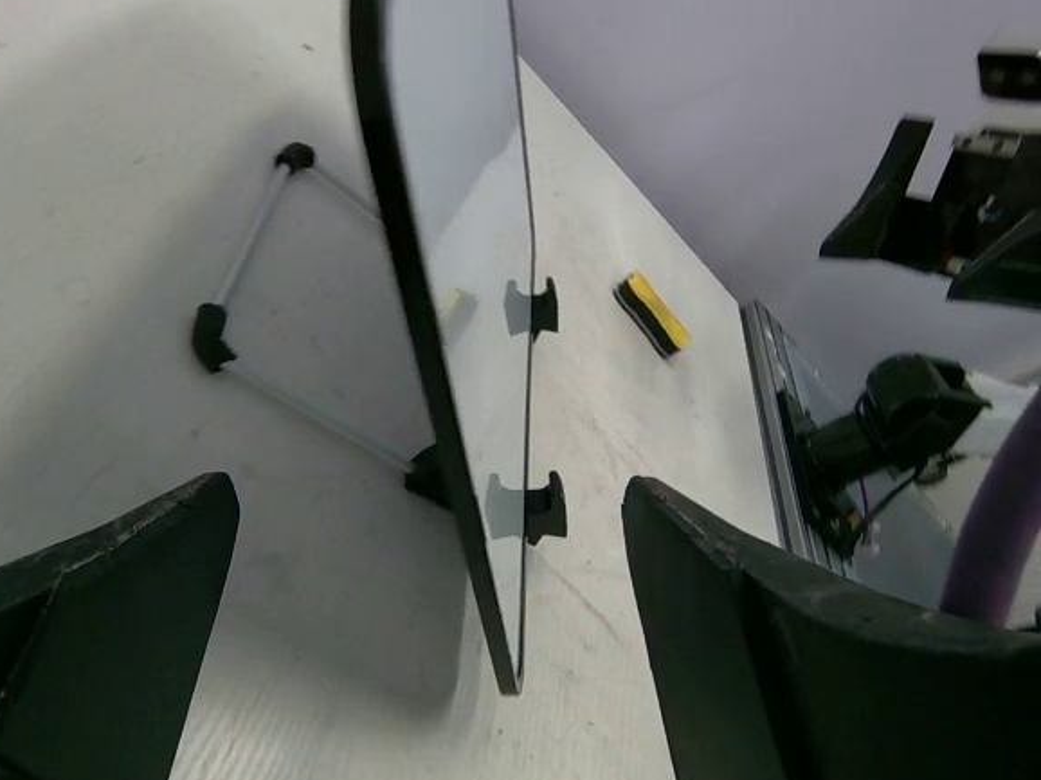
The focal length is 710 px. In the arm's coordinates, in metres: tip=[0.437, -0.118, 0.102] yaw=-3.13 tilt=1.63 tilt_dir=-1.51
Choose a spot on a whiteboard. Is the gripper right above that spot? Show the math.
Whiteboard: at (431, 33)
Spot straight below the gripper: (222, 635)
Offset right in the image ≈ -0.046 m, ignoring height (the point only appears right of the landing spot because of the viewpoint)
Offset up in the image ≈ 0.057 m
Image right, in the arm's axes = (cos(yaw), sin(yaw)) = (cos(-3.13), sin(-3.13)) = (-1.000, -0.012)
Image up, in the arm's axes = (-sin(yaw), cos(yaw)) = (0.012, -1.000)
Move = offset right * image right + offset up * image up = -0.046 * (-1.000, -0.012) + 0.057 * (0.012, -1.000) = (0.047, -0.056) m
Target = tip + move = (0.437, -0.118) + (0.047, -0.056) = (0.484, -0.174) m
Length of the move = sqrt(0.047^2 + (-0.056)^2) = 0.073 m
Lined up (within 0.02 m)? 0.073 >= 0.02, so no
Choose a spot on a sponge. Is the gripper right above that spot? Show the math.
Sponge: at (634, 294)
Spot straight below the gripper: (222, 635)
Offset right in the image ≈ 0.257 m
Offset up in the image ≈ 0.361 m
Image right, in the arm's axes = (cos(yaw), sin(yaw)) = (cos(-3.13), sin(-3.13)) = (-1.000, -0.012)
Image up, in the arm's axes = (-sin(yaw), cos(yaw)) = (0.012, -1.000)
Move = offset right * image right + offset up * image up = 0.257 * (-1.000, -0.012) + 0.361 * (0.012, -1.000) = (-0.253, -0.364) m
Target = tip + move = (0.437, -0.118) + (-0.253, -0.364) = (0.184, -0.482) m
Length of the move = sqrt((-0.253)^2 + (-0.364)^2) = 0.443 m
Lined up (within 0.02 m)? 0.443 >= 0.02, so no
